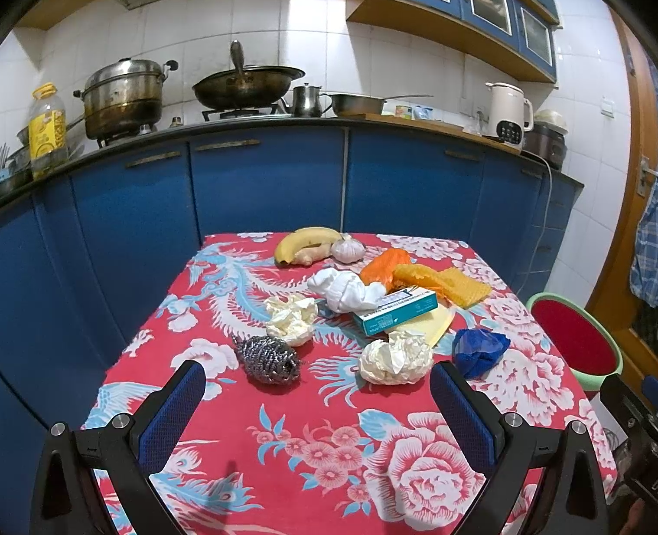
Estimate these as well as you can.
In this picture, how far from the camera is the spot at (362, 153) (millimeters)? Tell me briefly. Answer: About 631 millimeters.
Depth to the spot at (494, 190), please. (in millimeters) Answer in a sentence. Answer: I'd estimate 765 millimeters.
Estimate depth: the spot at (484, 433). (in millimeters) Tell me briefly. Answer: 61 millimeters from the camera.
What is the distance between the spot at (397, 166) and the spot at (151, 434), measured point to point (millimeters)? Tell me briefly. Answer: Straight line: 729 millimeters.
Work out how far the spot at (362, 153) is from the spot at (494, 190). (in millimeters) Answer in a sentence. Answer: My estimate is 501 millimeters.
